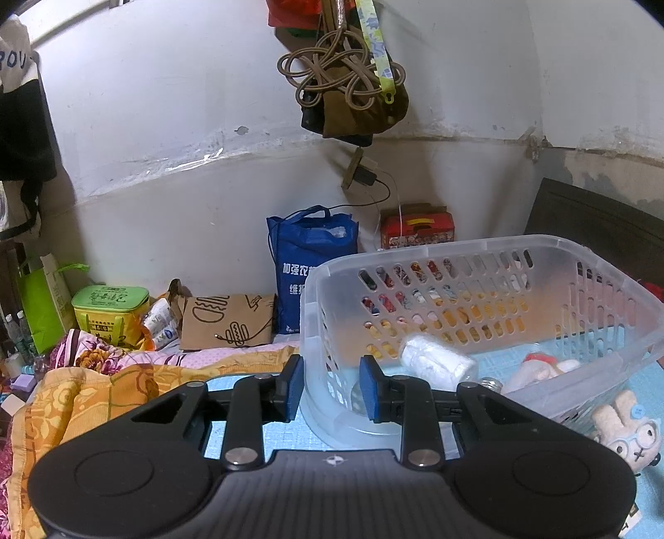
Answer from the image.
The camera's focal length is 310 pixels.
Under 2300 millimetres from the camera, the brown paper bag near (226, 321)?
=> yes
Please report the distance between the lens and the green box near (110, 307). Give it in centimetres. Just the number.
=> 78.1
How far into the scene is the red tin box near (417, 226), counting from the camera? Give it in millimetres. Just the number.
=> 997
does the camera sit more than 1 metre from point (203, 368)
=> no
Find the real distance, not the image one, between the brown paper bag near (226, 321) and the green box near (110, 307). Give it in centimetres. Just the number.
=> 39.3
